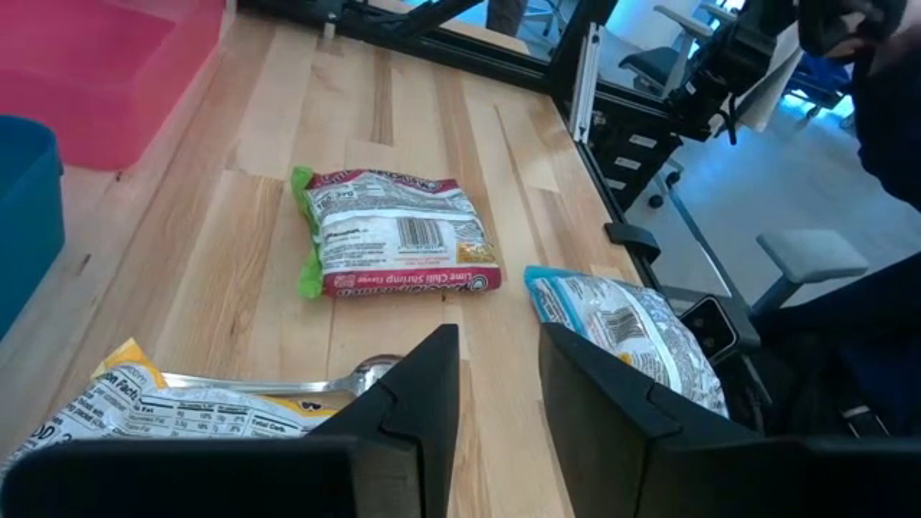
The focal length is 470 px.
Operator: Looking from the bottom of the picture upward, is the yellow-and-silver packet near (x=144, y=410) seen earlier than the blue-and-white packet near (x=632, y=330)?
Robot: yes
Operator: If the image were displayed upside down on a monitor, which of the yellow-and-silver packet near (x=144, y=410) or the green-and-red packet near (x=392, y=235) would a viewer see further down the screen?
Robot: the green-and-red packet
Operator: If the blue-and-white packet near (x=632, y=330) rolls and bumps the green-and-red packet near (x=392, y=235), does the green-and-red packet near (x=392, y=235) get pushed left or right as the camera sees it?
Robot: left
Operator: Suppose a gust pushed the green-and-red packet near (x=392, y=235) rightward in the camera's view. Would that bring it nearer to the yellow-and-silver packet near (x=144, y=410) side to side?
Robot: no
Operator: Seen from the camera, which direction should I sweep my arm to get from the yellow-and-silver packet near (x=144, y=410) over to the blue-and-white packet near (x=632, y=330): right or left?
Robot: right
